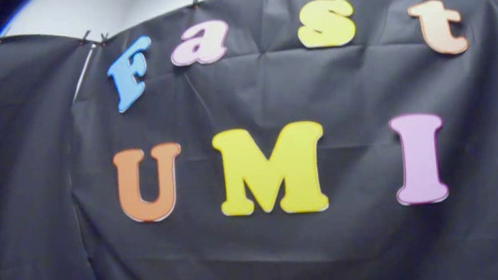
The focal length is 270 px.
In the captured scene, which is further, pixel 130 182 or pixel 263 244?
pixel 130 182

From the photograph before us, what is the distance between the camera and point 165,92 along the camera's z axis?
101.2cm

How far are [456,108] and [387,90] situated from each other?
0.228 meters

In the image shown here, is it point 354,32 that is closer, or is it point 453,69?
point 453,69

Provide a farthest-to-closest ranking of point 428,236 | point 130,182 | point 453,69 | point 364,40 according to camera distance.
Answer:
point 130,182, point 364,40, point 453,69, point 428,236

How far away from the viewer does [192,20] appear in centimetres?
105.2

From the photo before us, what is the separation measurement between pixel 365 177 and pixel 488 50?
71.3 centimetres

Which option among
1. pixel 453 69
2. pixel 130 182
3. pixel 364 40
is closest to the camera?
pixel 453 69

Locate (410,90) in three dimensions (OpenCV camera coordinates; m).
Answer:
(0.481, -0.205, 0.731)

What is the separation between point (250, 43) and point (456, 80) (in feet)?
2.351

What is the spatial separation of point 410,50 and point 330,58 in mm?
271

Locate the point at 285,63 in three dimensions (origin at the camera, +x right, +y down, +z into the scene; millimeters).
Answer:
(101, -303, 885)

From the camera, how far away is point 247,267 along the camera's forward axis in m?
0.786

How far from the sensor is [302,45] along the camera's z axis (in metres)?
0.883

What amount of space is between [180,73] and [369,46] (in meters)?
0.686

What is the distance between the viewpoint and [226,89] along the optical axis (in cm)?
92.9

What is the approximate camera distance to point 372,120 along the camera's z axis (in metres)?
0.757

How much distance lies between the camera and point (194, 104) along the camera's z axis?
0.960 meters

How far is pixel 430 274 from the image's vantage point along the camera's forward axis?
0.588 metres

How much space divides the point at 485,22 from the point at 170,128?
126.4 cm

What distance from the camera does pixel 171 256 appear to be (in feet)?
2.891

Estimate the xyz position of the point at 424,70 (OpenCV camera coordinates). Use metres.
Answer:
(0.530, -0.297, 0.725)

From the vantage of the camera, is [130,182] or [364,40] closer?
[364,40]
